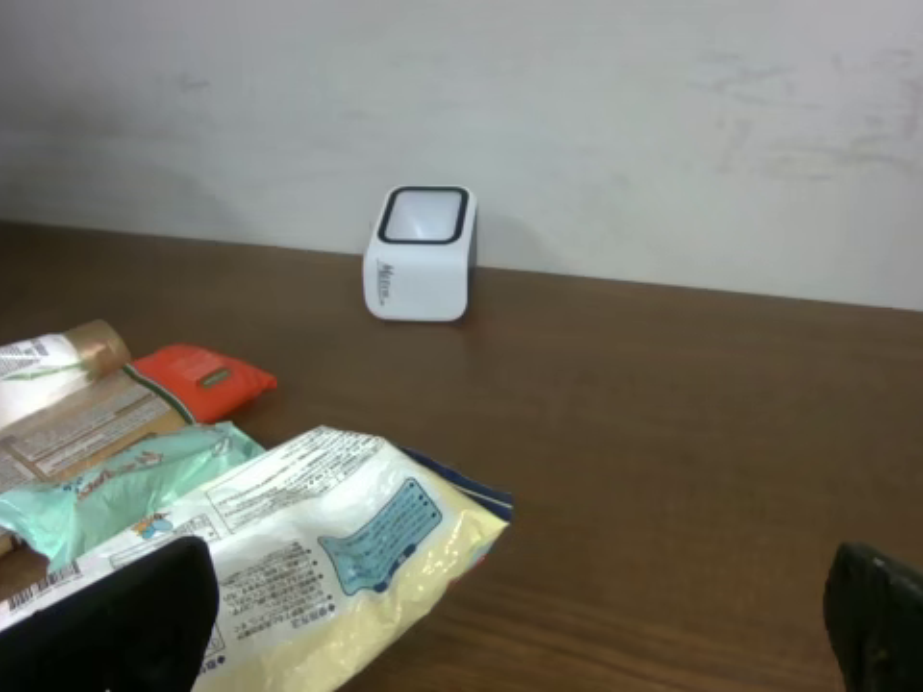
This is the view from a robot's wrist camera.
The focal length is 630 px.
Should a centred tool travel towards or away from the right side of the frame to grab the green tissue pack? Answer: away from
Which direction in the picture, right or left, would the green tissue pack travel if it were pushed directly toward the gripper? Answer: right
